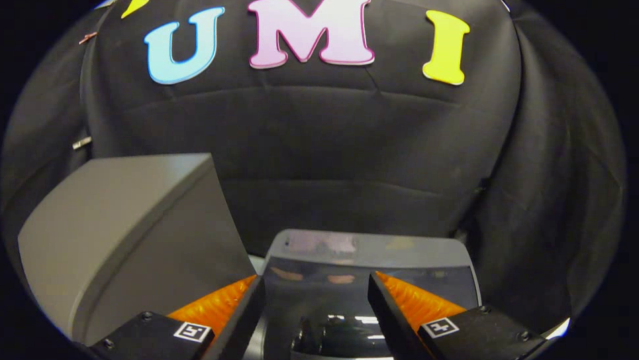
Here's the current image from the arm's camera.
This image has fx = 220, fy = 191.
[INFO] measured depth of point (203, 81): 50.6 cm
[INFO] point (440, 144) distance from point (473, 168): 16.5 cm
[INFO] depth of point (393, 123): 54.1 cm
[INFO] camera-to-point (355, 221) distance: 71.9 cm
